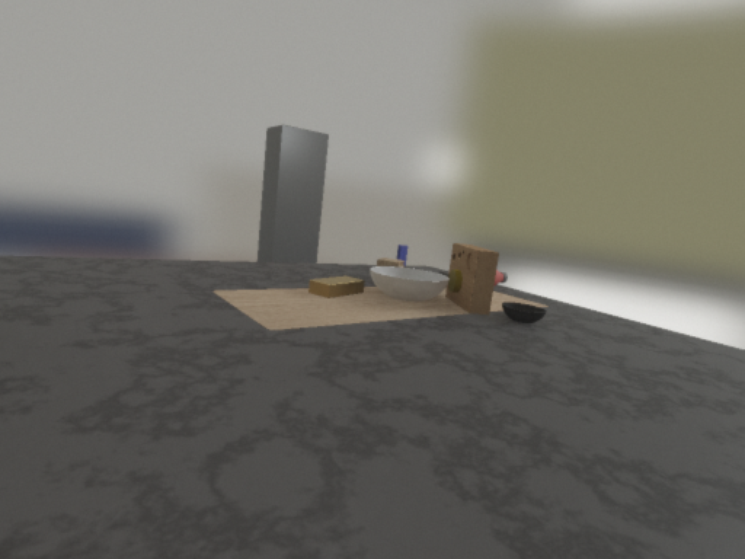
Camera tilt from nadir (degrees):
81
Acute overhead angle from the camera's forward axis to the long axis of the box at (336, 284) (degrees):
34
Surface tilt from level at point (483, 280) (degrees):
90
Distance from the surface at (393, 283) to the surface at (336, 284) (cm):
10.8
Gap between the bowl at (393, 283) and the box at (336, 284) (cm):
1.5
